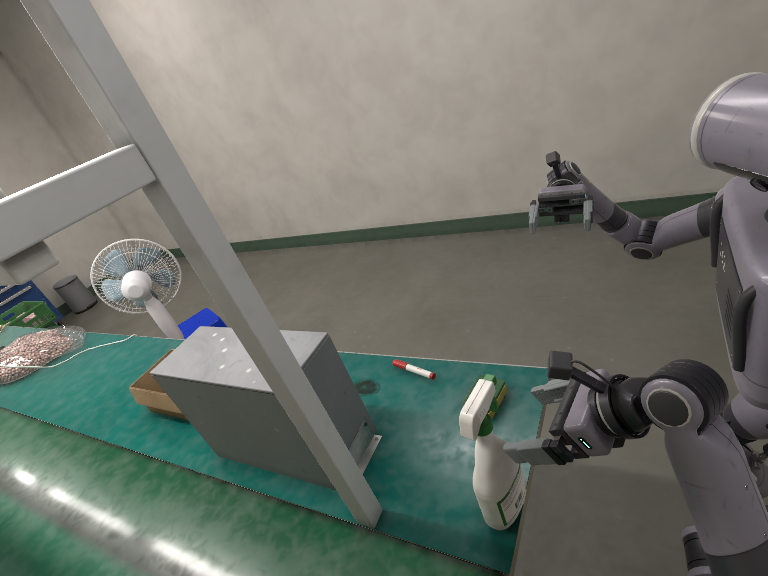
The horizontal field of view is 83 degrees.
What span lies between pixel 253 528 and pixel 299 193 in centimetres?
324.9

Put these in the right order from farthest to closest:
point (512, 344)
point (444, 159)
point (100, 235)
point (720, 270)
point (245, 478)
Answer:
point (100, 235) → point (444, 159) → point (512, 344) → point (245, 478) → point (720, 270)

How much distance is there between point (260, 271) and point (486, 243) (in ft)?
6.944

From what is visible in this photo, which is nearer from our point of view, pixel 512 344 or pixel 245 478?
pixel 245 478

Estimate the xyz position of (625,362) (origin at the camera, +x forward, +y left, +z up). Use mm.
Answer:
(1852, -1040, -321)

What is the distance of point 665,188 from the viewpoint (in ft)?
8.445

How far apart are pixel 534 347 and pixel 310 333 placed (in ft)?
5.007

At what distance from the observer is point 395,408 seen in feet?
3.399

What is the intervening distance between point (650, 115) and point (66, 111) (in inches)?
208.85

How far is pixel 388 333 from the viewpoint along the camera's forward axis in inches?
101.40

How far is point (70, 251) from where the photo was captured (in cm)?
485.4

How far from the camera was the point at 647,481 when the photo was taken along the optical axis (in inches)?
56.32

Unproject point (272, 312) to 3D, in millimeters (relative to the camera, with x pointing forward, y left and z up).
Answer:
(3274, 849, -186)

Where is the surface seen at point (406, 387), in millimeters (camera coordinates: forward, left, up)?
(1082, -57, -250)

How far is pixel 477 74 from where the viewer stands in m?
2.632

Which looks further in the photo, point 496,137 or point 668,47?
point 496,137

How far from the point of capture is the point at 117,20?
3.520 meters

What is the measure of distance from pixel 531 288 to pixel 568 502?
128.0cm

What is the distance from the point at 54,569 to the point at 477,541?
956mm

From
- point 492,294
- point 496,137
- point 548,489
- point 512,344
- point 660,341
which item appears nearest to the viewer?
point 548,489

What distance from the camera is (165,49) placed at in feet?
11.458

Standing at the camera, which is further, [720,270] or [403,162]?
[403,162]

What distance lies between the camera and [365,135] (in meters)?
3.200
